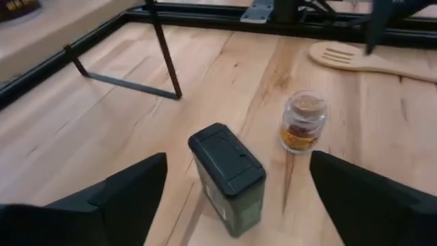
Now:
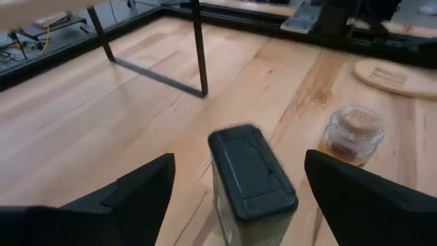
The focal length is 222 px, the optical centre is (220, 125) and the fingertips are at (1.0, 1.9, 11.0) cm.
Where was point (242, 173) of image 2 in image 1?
[221, 162]
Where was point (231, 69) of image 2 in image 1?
[200, 68]
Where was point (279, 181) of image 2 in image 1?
[249, 161]
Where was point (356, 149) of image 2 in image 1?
[309, 127]
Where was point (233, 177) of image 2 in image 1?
[214, 166]
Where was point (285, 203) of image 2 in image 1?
[256, 176]
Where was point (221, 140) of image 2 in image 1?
[198, 140]
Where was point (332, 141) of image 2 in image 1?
[290, 124]
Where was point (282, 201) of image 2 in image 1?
[254, 175]
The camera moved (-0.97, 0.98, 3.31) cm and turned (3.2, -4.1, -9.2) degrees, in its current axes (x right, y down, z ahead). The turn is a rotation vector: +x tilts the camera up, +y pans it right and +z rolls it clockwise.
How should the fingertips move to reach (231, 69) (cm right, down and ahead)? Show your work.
Match in image 1: (200, 68)
Lens distortion: small
With the camera's turn undone = (200, 68) rotated by (-3.2, 4.1, 9.2) degrees = (224, 80)
Shift in y = 80 - 69 = 11 px
Pixels from centre = 80 - 125 = -45 px
Depth = (focal length * move down - pixels from centre * move ahead) / shift = (222 * 0.98 - (-45) * 3.31) / 11 = (217.56 - (-148.95)) / 11 = 366.51 / 11 = 33.3 cm
Right of the camera = (x - centre x) * depth / focal length = (231 - 220) * 33.3 / 222 = 1.6 cm
Down from the camera = (y - centre y) * depth / focal length = (69 - 125) * 33.3 / 222 = -8.4 cm
From the fingertips = (right, down, depth) - fingertips = (1.6, -8.4, 33.3) - (1.0, 1.9, 11.0) = (0.6, -10.3, 22.3) cm
Would the fingertips close on that exact spot? no
